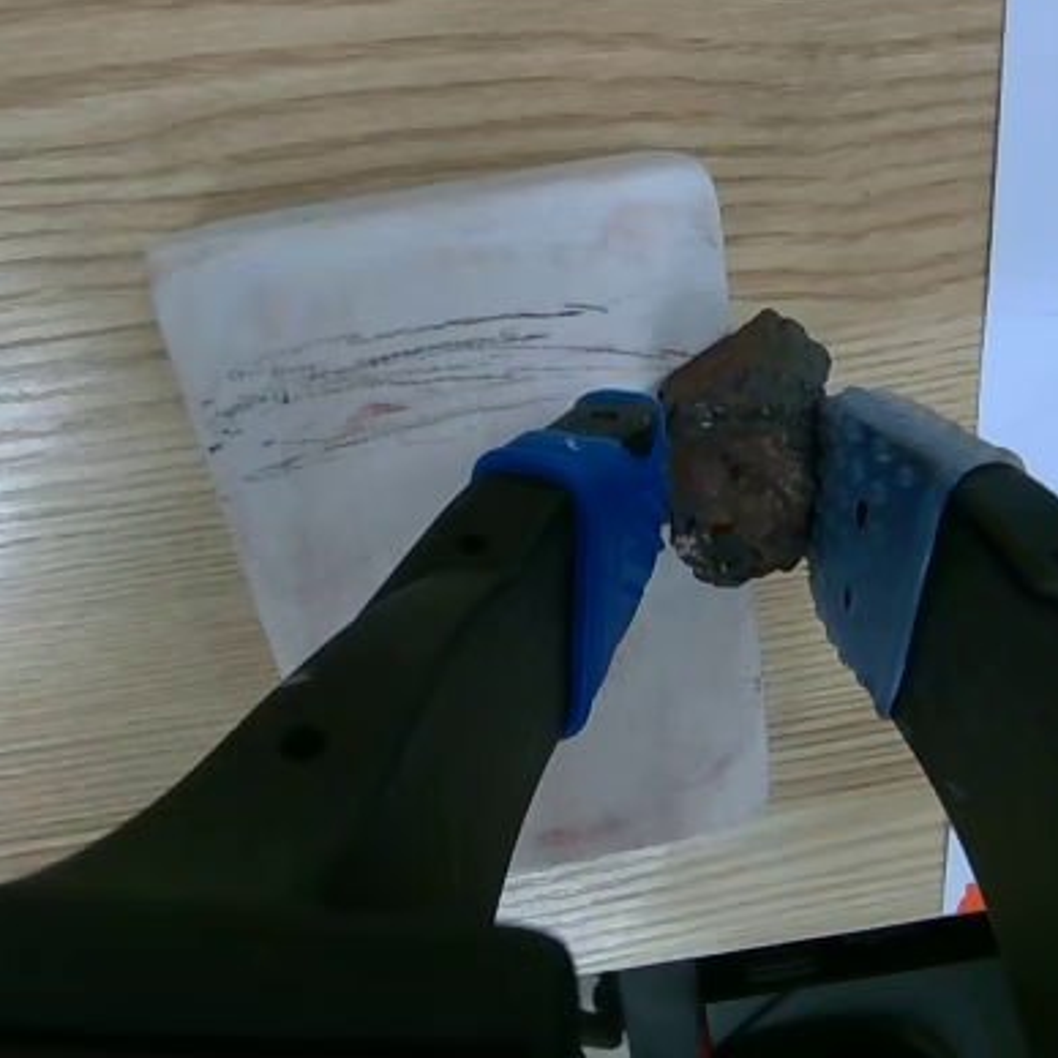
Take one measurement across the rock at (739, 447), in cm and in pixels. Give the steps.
Physical span: about 1.9 cm
Opposite edges: (671, 440), (812, 456)
Apparent span = sqrt((812 - 671)^2 + (456 - 440)^2) = 142 px
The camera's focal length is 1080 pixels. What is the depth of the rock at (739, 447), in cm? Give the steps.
Distance from the camera = focal length * physical span / apparent span = 1080 * 1.9 / 142 = 14.5 cm
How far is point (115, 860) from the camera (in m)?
0.070
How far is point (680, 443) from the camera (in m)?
0.142
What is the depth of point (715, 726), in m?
0.149
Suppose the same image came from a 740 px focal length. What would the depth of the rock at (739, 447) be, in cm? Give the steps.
Distance from the camera = focal length * physical span / apparent span = 740 * 1.9 / 142 = 9.9 cm
